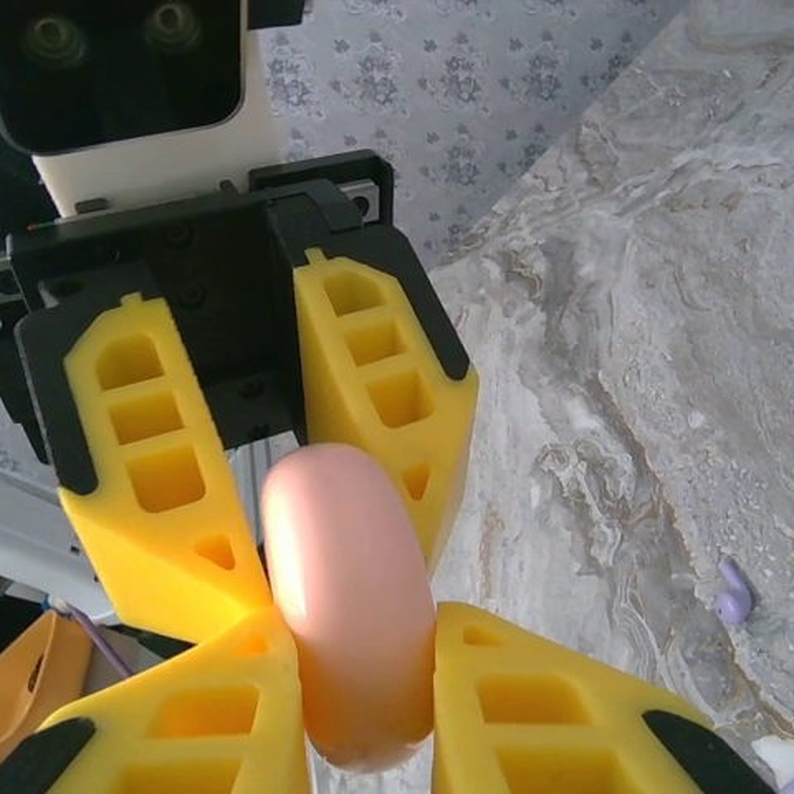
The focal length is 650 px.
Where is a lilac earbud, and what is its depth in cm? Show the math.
Location: (733, 599)
Edge pixels: (734, 563), (734, 624)
Apparent size = 624 - 563 = 61 px
True size: about 3.1 cm
Distance from the camera = focal length * true size / apparent size = 650 * 3.1 / 61 = 33.0 cm
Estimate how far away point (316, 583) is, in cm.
8.1
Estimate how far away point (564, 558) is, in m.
0.41
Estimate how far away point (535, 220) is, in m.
0.60
